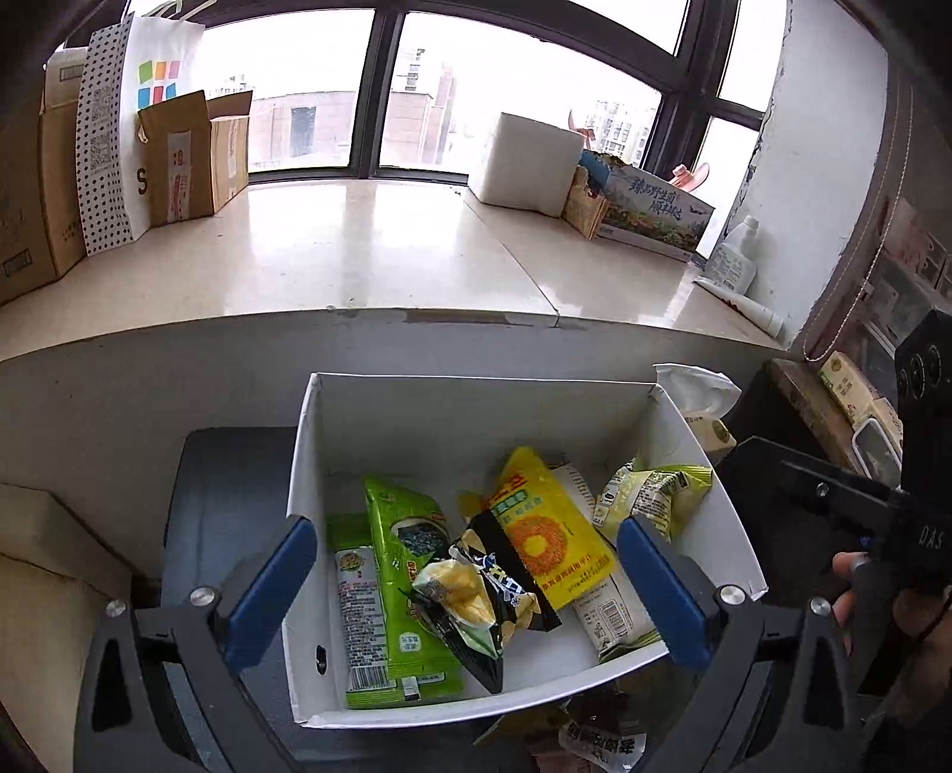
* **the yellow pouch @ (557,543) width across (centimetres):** 5.7
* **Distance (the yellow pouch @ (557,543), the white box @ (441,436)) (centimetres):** 12.4
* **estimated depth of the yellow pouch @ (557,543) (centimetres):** 26.2
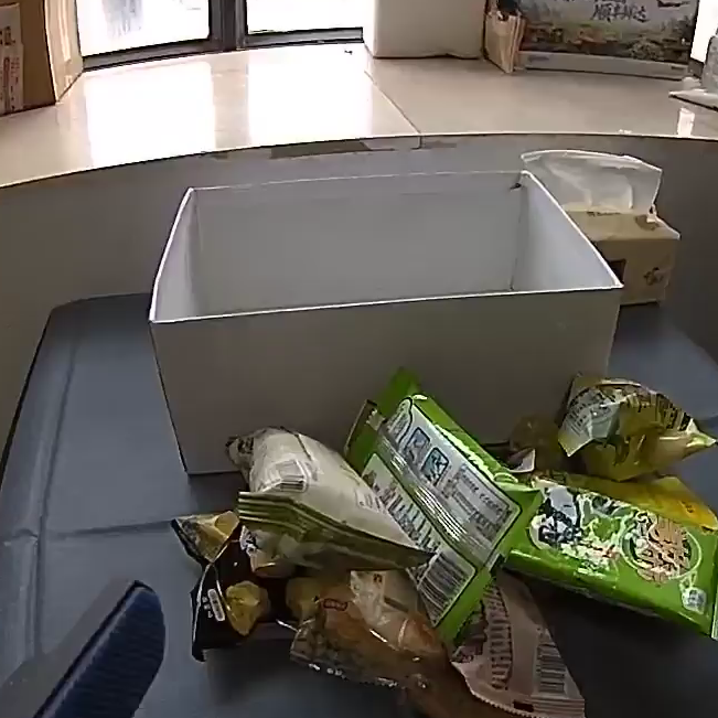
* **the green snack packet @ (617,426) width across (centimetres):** 5.8
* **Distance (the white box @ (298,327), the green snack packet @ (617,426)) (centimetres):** 19.4
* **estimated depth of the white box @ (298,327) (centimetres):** 37.7
